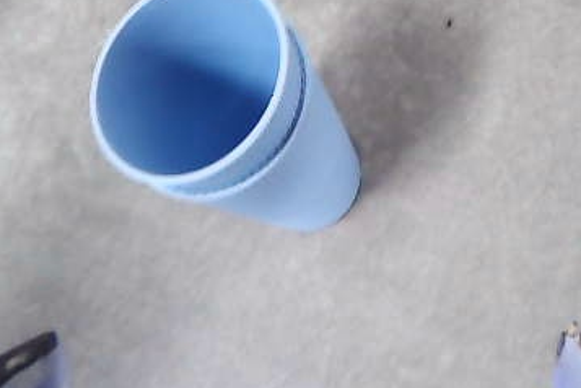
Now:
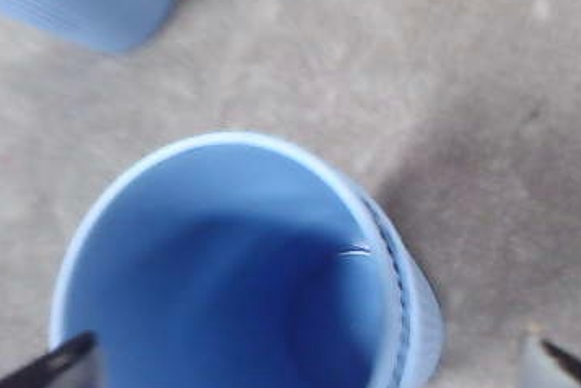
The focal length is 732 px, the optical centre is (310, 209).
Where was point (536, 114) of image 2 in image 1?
[407, 15]
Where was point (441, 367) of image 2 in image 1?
[361, 193]
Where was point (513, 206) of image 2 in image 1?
[398, 77]
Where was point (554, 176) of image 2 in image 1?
[423, 52]
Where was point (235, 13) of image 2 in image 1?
out of view
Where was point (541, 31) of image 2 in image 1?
out of view
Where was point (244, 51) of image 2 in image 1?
hidden
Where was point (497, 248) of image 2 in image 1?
[390, 106]
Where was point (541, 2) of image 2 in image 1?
out of view
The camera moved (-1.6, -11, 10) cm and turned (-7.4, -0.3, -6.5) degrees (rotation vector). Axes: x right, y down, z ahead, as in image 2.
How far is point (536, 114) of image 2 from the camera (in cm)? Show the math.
Same point in image 1: (407, 15)
Lens distortion: small
Corrected for the turn = (407, 15) rotated by (7.4, 0.3, 6.5) degrees = (443, -77)
Shift in y = -77 - 114 = -191 px
Pixels from centre = -77 - 209 = -286 px
Depth = (focal length * move down - pixels from centre * move ahead) / shift = (732 * (-11) - (-286) * 10) / (-191) = (-8052 - (-2860)) / (-191) = -5192 / (-191) = 27.2 cm
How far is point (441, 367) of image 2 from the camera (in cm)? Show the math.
Same point in image 1: (361, 193)
Lens distortion: small
Corrected for the turn = (361, 193) rotated by (7.4, 0.3, 6.5) degrees = (372, 104)
Shift in y = 104 - 367 = -263 px
Pixels from centre = 104 - 209 = -105 px
Depth = (focal length * move down - pixels from centre * move ahead) / shift = (732 * (-11) - (-105) * 10) / (-263) = (-8052 - (-1050)) / (-263) = -7002 / (-263) = 26.6 cm
